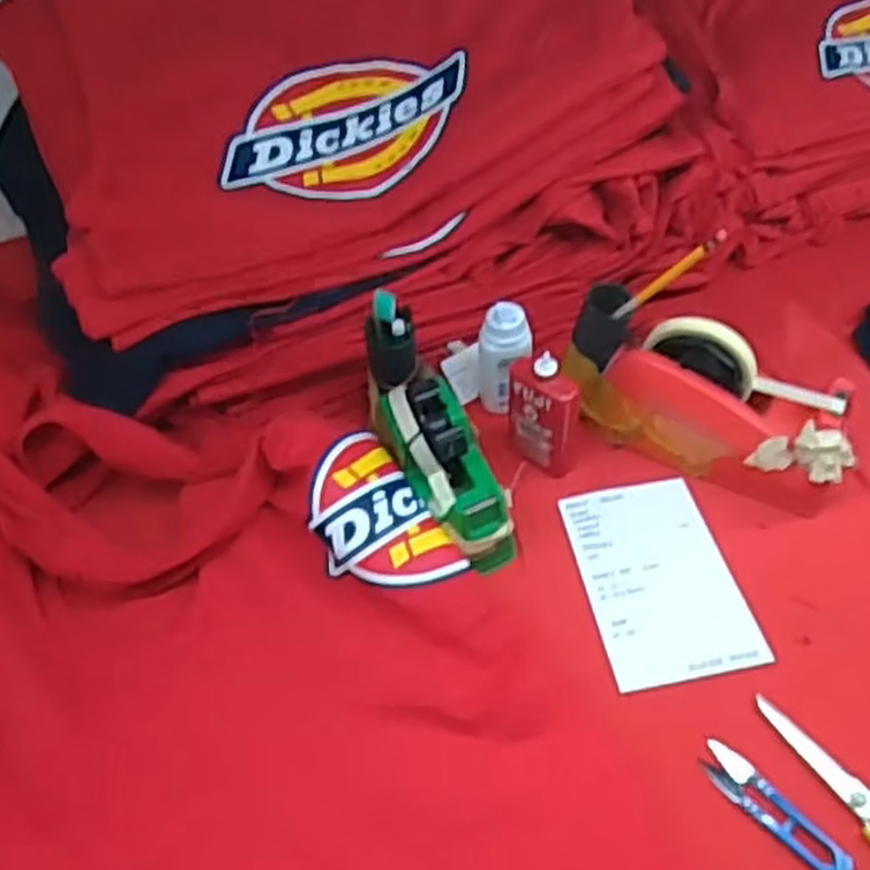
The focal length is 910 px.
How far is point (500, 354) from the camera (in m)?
0.741
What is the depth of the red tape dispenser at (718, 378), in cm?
71.4
